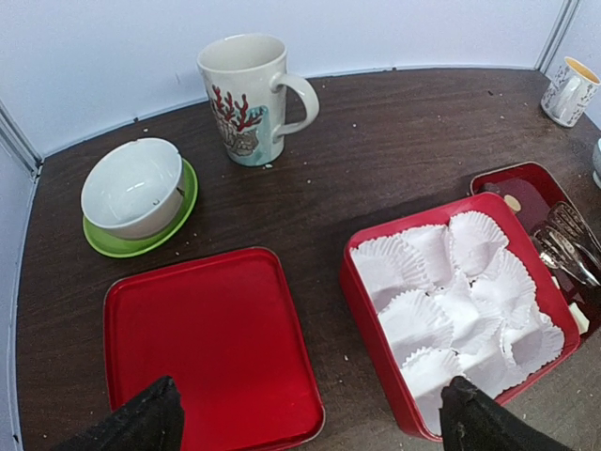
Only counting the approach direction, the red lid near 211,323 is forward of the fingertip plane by 0.154 m.
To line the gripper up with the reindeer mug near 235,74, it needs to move 0.070 m left.
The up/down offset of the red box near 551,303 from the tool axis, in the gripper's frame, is 0.073 m down.
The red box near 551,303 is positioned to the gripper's right.
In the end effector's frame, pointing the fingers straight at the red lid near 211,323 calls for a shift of 0.093 m left and 0.102 m down.
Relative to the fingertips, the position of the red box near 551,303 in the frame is higher.
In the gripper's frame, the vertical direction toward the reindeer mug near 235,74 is up.
